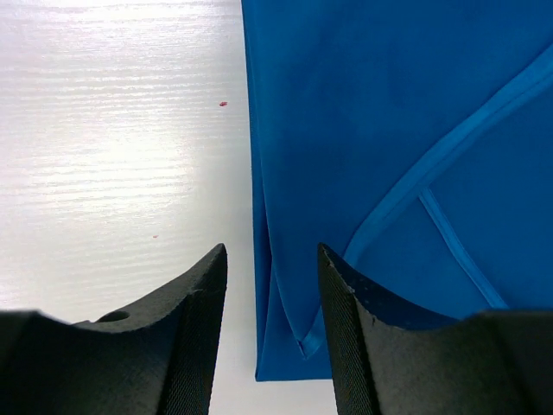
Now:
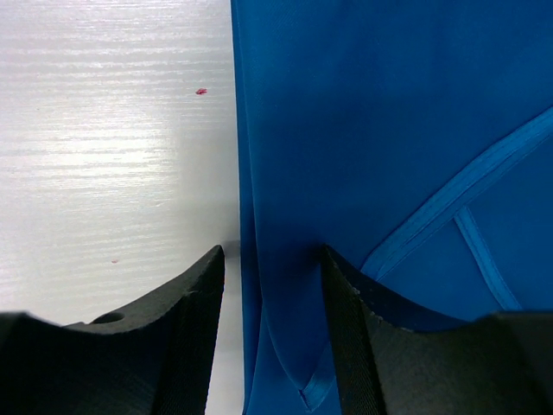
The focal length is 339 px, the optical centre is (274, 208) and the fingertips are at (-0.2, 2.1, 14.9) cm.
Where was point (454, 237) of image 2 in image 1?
[421, 212]
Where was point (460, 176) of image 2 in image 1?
[420, 163]
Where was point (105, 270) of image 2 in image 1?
[145, 244]
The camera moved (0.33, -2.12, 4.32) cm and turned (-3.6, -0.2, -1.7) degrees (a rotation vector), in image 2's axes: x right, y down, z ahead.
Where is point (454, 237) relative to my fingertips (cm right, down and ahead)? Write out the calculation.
In image 1: (421, 212)
Lens distortion: small
Without the rotation = (421, 212) rotated by (3.6, 0.2, 1.7) degrees = (423, 195)
Shift in y = 195 − 237 = -42 px
Pixels from centre = 195 − 208 = -13 px
Depth = (focal length × move down − pixels from centre × move ahead) ÷ shift = (339 × (-2.12) − (-13) × 4.32) ÷ (-42) = (-718.68 − (-56.16)) ÷ (-42) = -662.52 ÷ (-42) = 15.8 cm
Right of the camera = (x − centre x) × depth ÷ focal length = (454 − 274) × 15.8 ÷ 339 = 8.4 cm
Down from the camera = (y − centre y) × depth ÷ focal length = (237 − 208) × 15.8 ÷ 339 = 1.4 cm
Offset = (right, down, depth) − fingertips = (8.4, 1.4, 15.8) − (-0.2, 2.1, 14.9) = (8.6, -0.7, 0.9) cm
Between the fingers? no
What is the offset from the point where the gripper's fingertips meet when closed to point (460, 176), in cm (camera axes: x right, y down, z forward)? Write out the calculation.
In image 1: (420, 163)
Lens distortion: small
Without the rotation = (420, 163) rotated by (3.6, 0.2, 1.7) degrees = (424, 145)
Shift in x = 424 − 460 = -36 px
Pixels from centre = 424 − 274 = 150 px
Depth = (focal length × move right − pixels from centre × move ahead) ÷ shift = (339 × 0.33 − 150 × 4.32) ÷ (-36) = (111.87 − 648) ÷ (-36) = -536.13 ÷ (-36) = 14.9 cm
Right of the camera = (x − centre x) × depth ÷ focal length = (460 − 274) × 14.9 ÷ 339 = 8.2 cm
Down from the camera = (y − centre y) × depth ÷ focal length = (176 − 208) × 14.9 ÷ 339 = -1.4 cm
Offset = (right, down, depth) − fingertips = (8.2, -1.4, 14.9) − (-0.2, 2.1, 14.9) = (8.4, -3.5, 0.0) cm
Between the fingers? no
